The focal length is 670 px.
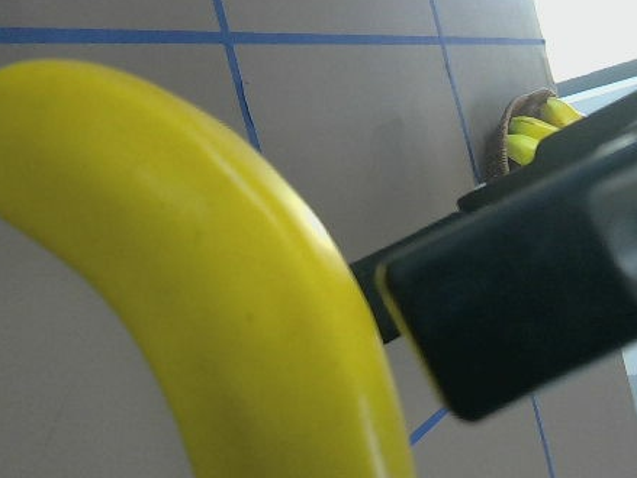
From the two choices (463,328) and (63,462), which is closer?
(463,328)

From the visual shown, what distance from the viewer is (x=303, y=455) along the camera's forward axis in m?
0.104

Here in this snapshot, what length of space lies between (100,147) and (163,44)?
1.318 ft

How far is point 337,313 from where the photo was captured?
11.2 cm

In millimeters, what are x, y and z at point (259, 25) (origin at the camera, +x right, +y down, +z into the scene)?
(-51, -184, 573)

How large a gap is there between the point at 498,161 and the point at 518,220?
0.808 metres

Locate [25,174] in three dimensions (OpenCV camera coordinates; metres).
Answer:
(-0.050, -0.011, 0.113)

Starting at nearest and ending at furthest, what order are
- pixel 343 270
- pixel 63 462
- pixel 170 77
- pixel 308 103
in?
pixel 343 270
pixel 63 462
pixel 170 77
pixel 308 103

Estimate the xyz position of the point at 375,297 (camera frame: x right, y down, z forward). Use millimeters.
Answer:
(12, 13, 151)

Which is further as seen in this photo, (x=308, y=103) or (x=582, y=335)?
(x=308, y=103)

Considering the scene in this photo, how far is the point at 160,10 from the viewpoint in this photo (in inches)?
19.13

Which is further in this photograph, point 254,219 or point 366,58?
point 366,58

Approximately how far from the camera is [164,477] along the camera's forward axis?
0.430 metres

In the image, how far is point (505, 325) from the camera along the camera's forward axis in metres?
0.094

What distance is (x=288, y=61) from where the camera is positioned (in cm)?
59.7

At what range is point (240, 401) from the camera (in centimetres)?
10.8

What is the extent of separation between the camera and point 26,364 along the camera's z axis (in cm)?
36.9

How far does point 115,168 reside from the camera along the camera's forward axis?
110 mm

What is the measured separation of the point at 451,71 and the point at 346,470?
0.805 meters

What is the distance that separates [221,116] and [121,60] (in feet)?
0.312

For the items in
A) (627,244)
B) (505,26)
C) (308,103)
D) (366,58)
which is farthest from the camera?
(505,26)

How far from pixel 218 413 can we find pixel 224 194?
36mm

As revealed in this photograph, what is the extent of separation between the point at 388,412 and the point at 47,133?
0.074 m
